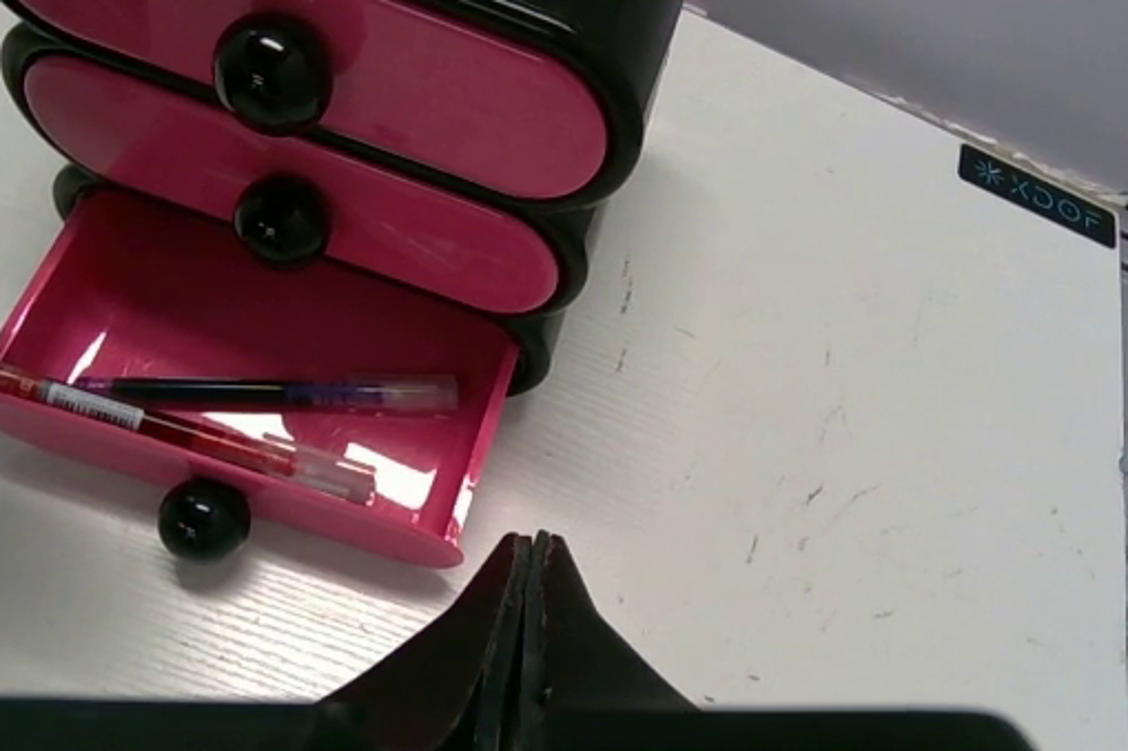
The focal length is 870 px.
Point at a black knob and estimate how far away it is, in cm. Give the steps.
Pixel: (271, 60)
Edges: (272, 16), (272, 134)
Size in pixels = 134 − 16 = 118 px
Physical size ≈ 2.9 cm
Depth = focal length × physical size / size in pixels = 870 × 2.9 / 118 = 21.4 cm
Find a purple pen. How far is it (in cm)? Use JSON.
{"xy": [395, 393], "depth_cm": 34.5}
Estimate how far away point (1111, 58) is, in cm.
51.3
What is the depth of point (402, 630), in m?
0.324
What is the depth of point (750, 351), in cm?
42.4
